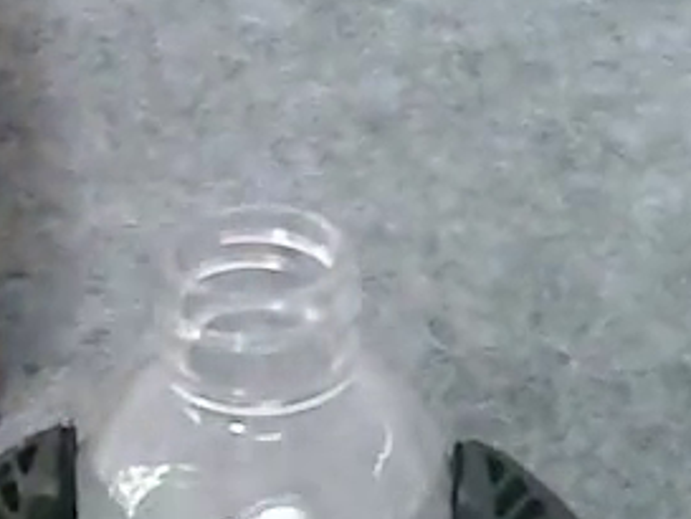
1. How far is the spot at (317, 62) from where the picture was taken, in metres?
0.352 metres
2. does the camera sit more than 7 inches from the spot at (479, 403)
yep
